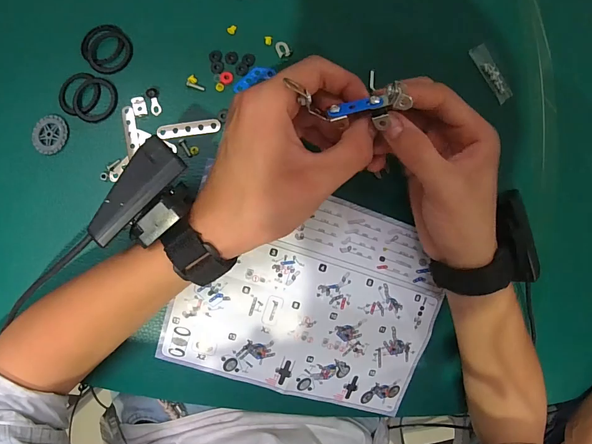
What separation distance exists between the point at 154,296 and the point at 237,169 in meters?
0.098

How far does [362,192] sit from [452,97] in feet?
0.372

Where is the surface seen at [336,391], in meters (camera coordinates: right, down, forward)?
(0.041, 0.148, 0.319)

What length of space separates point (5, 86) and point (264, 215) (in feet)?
0.913

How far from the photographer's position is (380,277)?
319mm

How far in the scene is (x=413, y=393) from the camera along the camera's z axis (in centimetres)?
33.0

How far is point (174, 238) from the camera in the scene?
213 mm

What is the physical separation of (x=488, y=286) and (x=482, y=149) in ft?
0.319

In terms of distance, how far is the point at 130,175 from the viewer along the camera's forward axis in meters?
0.205

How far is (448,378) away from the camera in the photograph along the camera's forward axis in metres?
0.339

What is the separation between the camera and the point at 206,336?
298mm

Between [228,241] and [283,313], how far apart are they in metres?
0.108

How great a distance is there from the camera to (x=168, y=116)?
11.28 inches

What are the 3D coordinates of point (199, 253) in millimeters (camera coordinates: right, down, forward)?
(-55, 18, 215)

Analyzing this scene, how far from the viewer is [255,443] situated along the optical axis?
0.373 metres

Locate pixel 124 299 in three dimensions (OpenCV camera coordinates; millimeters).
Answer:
(-105, 47, 218)

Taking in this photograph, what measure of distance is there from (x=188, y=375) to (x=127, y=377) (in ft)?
0.187

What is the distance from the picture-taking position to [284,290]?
0.303 meters
